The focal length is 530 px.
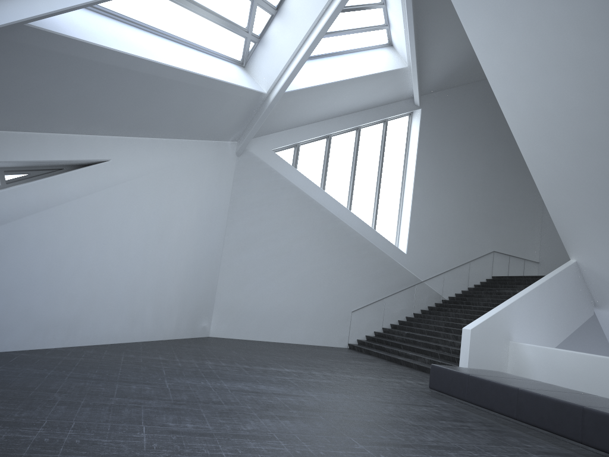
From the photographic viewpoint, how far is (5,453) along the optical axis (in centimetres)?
383

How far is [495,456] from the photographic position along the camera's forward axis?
5.71 metres

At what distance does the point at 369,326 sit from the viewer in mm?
19051

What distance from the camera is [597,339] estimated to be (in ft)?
69.3

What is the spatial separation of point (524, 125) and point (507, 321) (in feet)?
16.3

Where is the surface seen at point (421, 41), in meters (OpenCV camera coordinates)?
(3.81, -6.05, 17.11)

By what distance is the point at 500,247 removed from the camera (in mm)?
23407

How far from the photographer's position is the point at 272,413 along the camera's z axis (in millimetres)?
6337

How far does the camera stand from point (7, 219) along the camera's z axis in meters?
8.05

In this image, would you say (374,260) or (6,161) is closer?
(6,161)

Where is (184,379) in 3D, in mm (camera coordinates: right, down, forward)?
(-1796, 2259, 7904)

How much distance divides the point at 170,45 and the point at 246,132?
5046 mm

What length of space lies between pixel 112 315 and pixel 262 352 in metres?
3.95

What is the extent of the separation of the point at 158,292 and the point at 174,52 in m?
5.50

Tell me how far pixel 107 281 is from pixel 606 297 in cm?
1441

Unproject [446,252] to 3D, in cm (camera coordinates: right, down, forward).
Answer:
(580, 98, 2149)

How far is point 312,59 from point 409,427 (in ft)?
41.4

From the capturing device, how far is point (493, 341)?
12.8m

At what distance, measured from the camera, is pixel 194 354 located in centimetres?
1105

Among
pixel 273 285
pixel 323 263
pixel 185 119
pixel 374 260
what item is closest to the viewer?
pixel 185 119

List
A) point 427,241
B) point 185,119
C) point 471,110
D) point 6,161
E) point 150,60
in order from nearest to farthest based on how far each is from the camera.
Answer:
point 6,161 → point 150,60 → point 185,119 → point 427,241 → point 471,110

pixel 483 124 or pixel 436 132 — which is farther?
pixel 483 124

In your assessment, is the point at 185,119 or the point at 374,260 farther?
the point at 374,260
